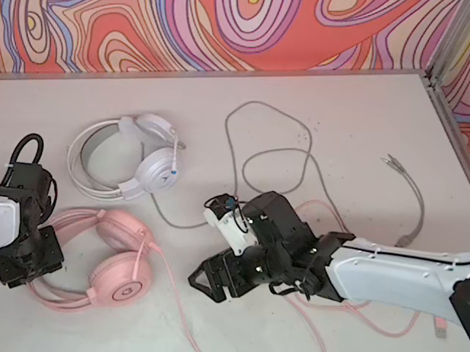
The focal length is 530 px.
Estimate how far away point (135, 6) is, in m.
1.151
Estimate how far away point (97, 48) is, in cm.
123.3
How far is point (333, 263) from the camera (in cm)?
63.7
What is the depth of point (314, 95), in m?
1.249
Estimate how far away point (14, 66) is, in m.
1.260
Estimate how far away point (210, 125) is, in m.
1.144
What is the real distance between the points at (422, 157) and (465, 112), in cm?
19.3
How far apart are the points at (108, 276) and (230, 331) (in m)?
0.220
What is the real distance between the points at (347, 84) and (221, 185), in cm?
44.9
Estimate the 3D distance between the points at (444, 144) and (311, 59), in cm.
34.2
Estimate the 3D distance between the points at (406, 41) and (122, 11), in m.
0.664
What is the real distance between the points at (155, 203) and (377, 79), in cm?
64.9
